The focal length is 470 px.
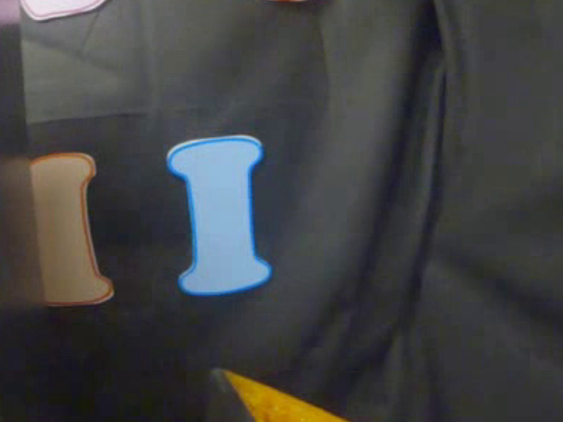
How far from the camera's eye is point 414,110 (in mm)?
813

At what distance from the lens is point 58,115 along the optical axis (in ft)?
2.301

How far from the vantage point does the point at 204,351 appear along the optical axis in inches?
32.61

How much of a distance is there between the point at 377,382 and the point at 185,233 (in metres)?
0.551

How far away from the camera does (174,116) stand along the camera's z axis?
2.427 ft

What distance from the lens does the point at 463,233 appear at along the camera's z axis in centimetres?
81.2

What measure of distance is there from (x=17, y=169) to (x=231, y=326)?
495mm

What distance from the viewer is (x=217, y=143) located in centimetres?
75.9

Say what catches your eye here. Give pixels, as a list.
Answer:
- black cloth wall (539,162)

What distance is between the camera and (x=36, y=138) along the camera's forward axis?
70.0cm

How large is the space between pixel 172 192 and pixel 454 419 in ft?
2.525

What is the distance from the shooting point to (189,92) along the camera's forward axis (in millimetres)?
739

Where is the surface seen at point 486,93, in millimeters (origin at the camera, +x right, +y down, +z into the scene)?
(379, -218, 751)

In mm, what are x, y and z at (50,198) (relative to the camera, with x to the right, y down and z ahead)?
(-384, -24, 719)

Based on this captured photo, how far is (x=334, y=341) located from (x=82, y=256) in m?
0.506
